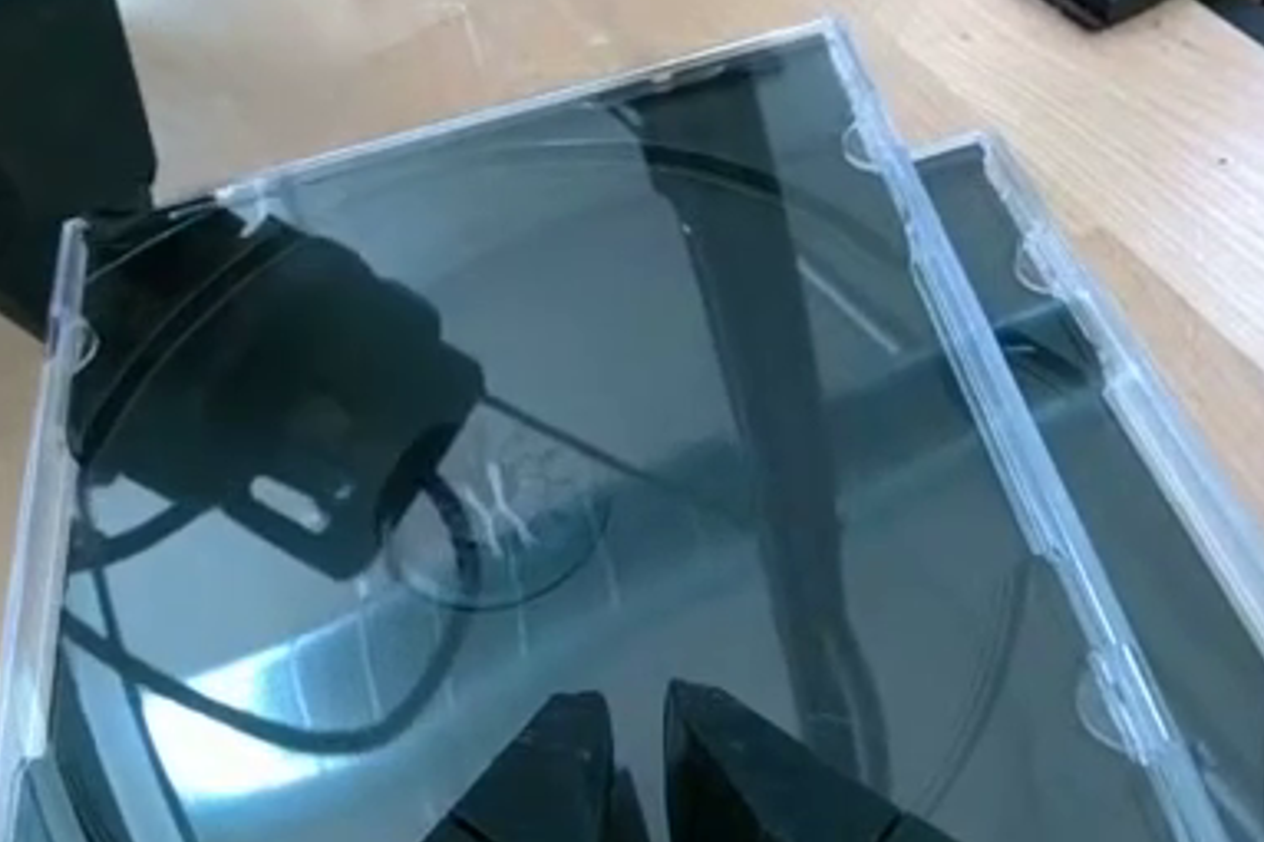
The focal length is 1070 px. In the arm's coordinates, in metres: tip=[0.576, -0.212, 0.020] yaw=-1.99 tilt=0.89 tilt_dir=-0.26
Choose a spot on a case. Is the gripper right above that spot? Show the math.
Case: pixel (632, 269)
Going straight down, the gripper lands at: (653, 792)
Gap right in the image ≈ 0.002 m
Gap up in the image ≈ 0.085 m
Image right, in the arm's axes = (cos(yaw), sin(yaw)) = (cos(-1.99), sin(-1.99)) = (-0.407, -0.913)
Image up, in the arm's axes = (-sin(yaw), cos(yaw)) = (0.913, -0.407)
Move = gap right × image right + gap up × image up = 0.002 × (-0.407, -0.913) + 0.085 × (0.913, -0.407) = (0.077, -0.036) m
New position = tip + move = (0.576, -0.212) + (0.077, -0.036) = (0.653, -0.248) m
Length of the move = √(0.077² + (-0.036)²) = 0.085 m
Lined up (within 0.02 m)? 0.085 ≥ 0.02, so no
